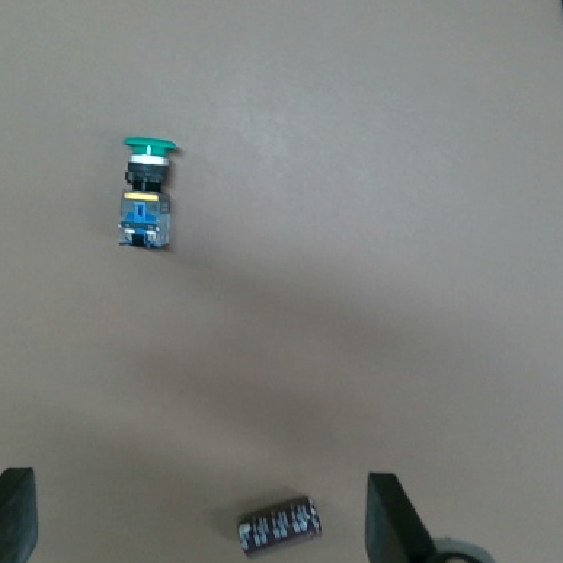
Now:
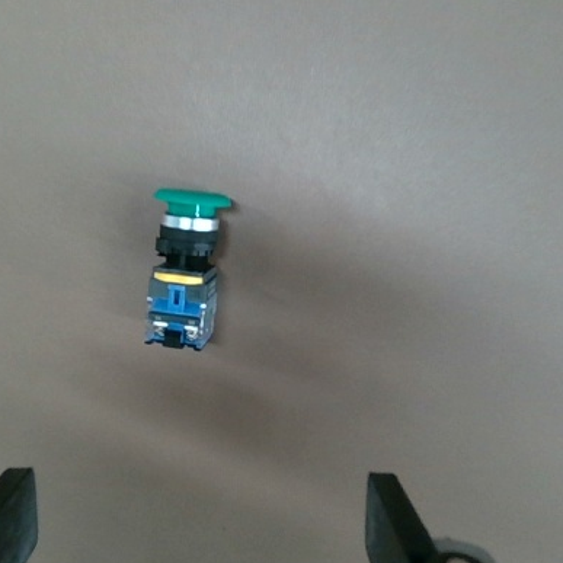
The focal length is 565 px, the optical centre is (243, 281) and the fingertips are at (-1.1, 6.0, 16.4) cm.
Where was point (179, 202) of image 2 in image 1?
[140, 144]
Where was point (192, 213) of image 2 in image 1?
[148, 151]
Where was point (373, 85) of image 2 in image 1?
[272, 66]
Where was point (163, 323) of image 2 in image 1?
[131, 230]
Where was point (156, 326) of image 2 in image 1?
[126, 233]
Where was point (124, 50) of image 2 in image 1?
[98, 44]
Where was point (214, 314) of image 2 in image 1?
[168, 229]
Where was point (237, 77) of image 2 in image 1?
[179, 62]
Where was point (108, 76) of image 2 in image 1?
[87, 62]
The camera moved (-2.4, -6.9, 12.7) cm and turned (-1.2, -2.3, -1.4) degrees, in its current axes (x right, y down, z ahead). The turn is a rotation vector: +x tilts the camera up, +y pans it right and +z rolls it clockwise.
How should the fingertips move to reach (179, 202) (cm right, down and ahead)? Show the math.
In image 1: (140, 144)
Lens distortion: small
Corrected for the turn = (140, 144) rotated by (1.2, 2.3, 1.4) degrees = (166, 130)
Disparity in y = 130 - 202 = -72 px
Pixels from centre = 130 - 281 = -151 px
Depth = (focal length * move down - pixels from centre * move ahead) / disparity = (565 * (-6.9) - (-151) * 12.7) / (-72) = (-3898.5 - (-1917.7)) / (-72) = -1980.8 / (-72) = 27.5 cm
Right of the camera = (x - centre x) * depth / focal length = (179 - 243) * 27.5 / 565 = -3.1 cm
Down from the camera = (y - centre y) * depth / focal length = (202 - 281) * 27.5 / 565 = -3.8 cm
Offset = (right, down, depth) - fingertips = (-3.1, -3.8, 27.5) - (-1.1, 6.0, 16.4) = (-2.0, -9.8, 11.1) cm
If I closed now, would that point be between the fingertips? no
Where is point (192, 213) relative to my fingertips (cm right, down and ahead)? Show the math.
In image 1: (148, 151)
Lens distortion: small
Corrected for the turn = (148, 151) rotated by (1.2, 2.3, 1.4) degrees = (174, 137)
Disparity in y = 137 - 213 = -76 px
Pixels from centre = 137 - 281 = -144 px
Depth = (focal length * move down - pixels from centre * move ahead) / disparity = (565 * (-6.9) - (-144) * 12.7) / (-76) = (-3898.5 - (-1828.8)) / (-76) = -2069.7 / (-76) = 27.2 cm
Right of the camera = (x - centre x) * depth / focal length = (192 - 243) * 27.2 / 565 = -2.5 cm
Down from the camera = (y - centre y) * depth / focal length = (213 - 281) * 27.2 / 565 = -3.3 cm
Offset = (right, down, depth) - fingertips = (-2.5, -3.3, 27.2) - (-1.1, 6.0, 16.4) = (-1.4, -9.3, 10.8) cm
If I closed now, would that point be between the fingertips? no
